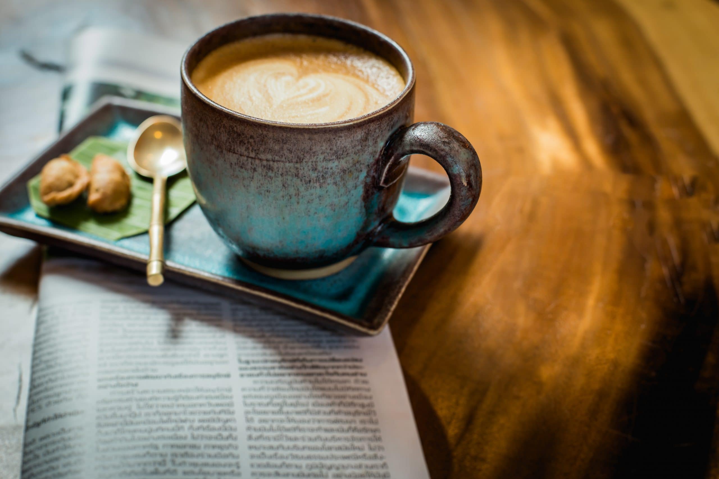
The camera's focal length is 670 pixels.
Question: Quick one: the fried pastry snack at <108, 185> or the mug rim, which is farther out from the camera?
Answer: the fried pastry snack

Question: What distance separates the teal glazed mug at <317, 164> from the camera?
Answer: 0.244 metres

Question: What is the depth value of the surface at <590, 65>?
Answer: 0.461 metres

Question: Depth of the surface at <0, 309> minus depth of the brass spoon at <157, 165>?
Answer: -0.057 metres

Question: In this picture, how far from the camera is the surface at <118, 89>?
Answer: 0.411 metres

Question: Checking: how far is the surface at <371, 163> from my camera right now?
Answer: 0.255 metres

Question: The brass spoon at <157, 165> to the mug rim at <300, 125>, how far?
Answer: 0.140 metres

